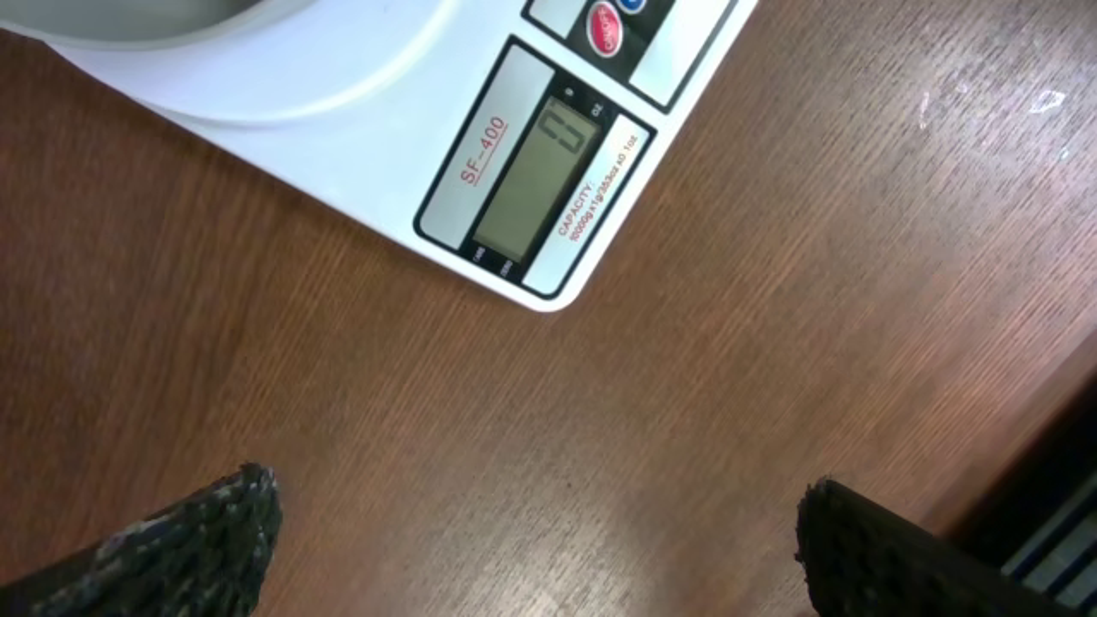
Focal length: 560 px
Q: Could you tell me the width of the display? Tell me briefly.
A: Best guess: 2 cm.
Q: Need the display's length. Tell me briefly.
A: 5 cm.
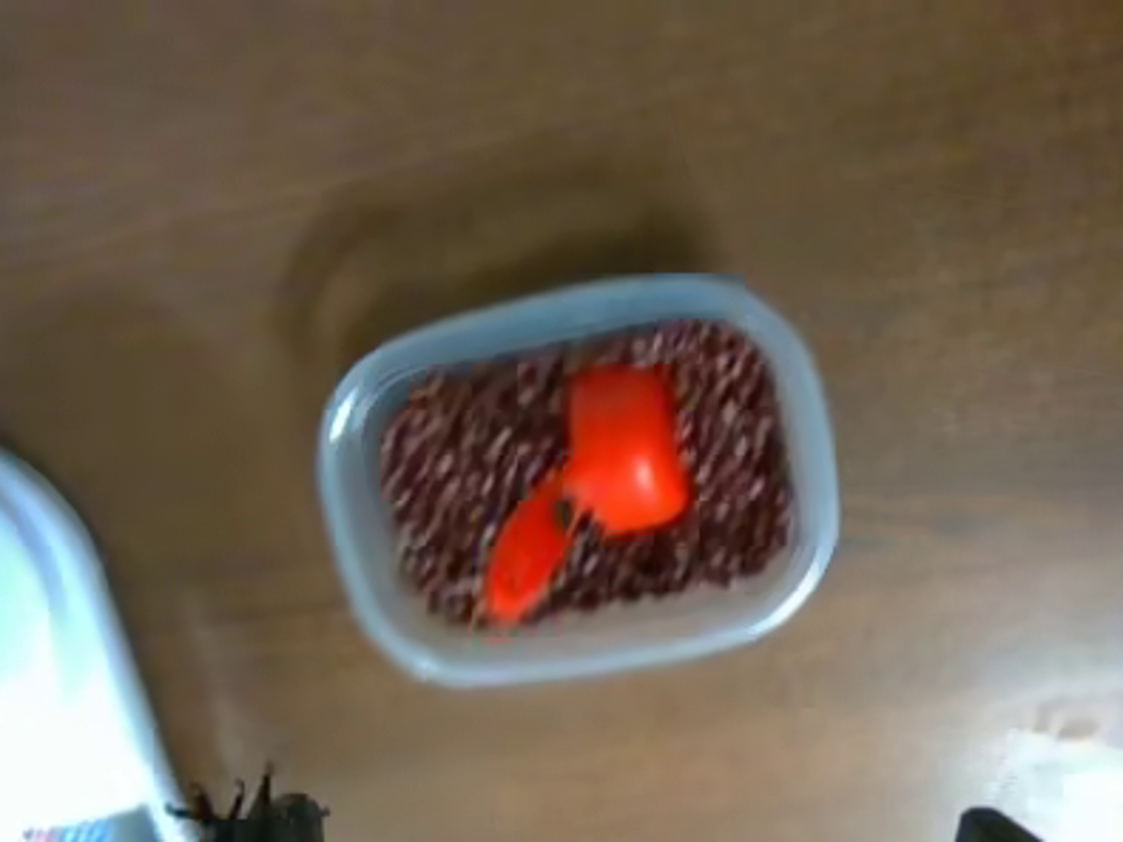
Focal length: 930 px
Q: Could you tell me the width of the bowl at (618, 638)? Tell me briefly.
A: Best guess: 16 cm.
